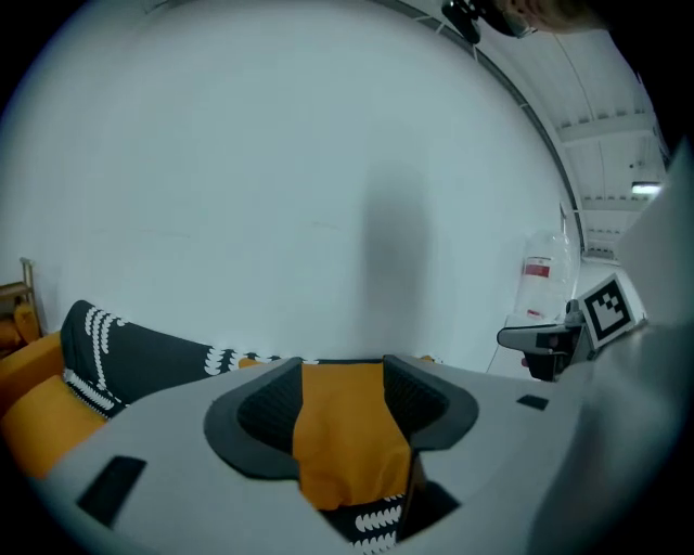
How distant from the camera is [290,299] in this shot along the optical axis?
0.403m

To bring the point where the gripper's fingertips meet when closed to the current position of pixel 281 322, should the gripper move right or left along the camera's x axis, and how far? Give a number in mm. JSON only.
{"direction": "left", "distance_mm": 174}

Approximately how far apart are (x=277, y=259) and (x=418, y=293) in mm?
423

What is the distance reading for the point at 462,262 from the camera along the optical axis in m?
0.529

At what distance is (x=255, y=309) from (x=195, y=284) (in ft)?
0.575

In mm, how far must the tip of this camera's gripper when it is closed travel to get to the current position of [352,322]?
351

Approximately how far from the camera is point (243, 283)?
37.0 centimetres

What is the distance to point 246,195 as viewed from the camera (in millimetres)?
340

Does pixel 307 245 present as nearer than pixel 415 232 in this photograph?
Yes

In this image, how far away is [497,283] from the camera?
61.5 centimetres

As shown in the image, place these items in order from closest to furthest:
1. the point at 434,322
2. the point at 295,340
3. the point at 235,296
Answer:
the point at 235,296 < the point at 295,340 < the point at 434,322

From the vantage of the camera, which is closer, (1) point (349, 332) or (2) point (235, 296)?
(2) point (235, 296)

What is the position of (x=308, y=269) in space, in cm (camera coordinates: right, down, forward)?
(-9.1, -2.4, 40.3)

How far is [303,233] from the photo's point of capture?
387mm

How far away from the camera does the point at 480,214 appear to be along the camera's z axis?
526mm

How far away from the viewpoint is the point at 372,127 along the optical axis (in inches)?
14.96

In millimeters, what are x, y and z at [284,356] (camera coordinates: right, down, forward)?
(-168, 216, 419)

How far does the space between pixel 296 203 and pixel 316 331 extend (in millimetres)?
336

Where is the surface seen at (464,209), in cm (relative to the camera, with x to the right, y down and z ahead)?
(44.1, -25.6, 50.0)

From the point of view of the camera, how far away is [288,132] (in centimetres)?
33.4

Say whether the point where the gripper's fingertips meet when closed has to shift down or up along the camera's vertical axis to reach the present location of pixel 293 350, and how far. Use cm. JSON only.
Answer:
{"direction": "down", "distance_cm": 14.6}

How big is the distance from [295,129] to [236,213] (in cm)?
27.1

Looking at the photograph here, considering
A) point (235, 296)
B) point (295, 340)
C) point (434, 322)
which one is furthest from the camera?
point (434, 322)

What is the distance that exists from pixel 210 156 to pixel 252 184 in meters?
0.157

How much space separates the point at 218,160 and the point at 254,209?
0.178m

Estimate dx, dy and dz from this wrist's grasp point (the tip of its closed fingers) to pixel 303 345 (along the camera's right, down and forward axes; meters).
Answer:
(-0.124, 0.130, 0.318)

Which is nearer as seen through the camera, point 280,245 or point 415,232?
point 280,245
